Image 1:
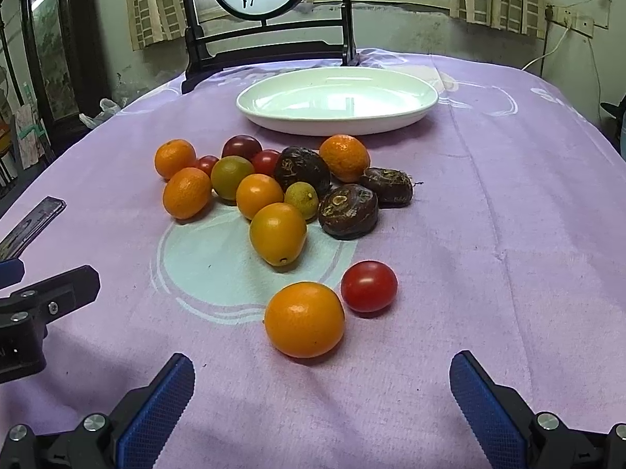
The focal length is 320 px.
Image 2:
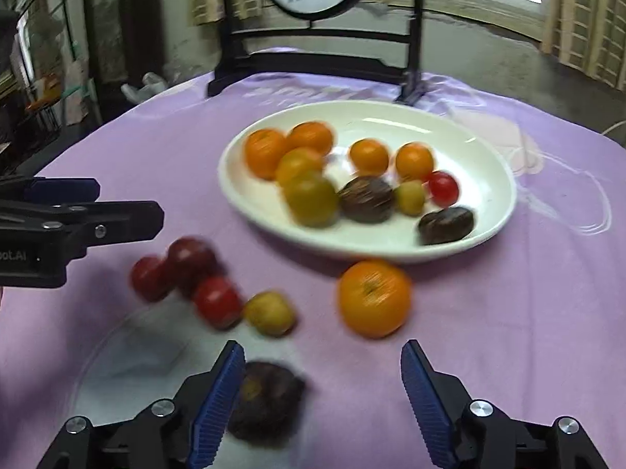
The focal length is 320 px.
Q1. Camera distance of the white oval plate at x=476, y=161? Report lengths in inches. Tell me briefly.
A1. Its depth is about 10.9 in.

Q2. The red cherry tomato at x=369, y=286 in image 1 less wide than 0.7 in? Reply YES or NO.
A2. NO.

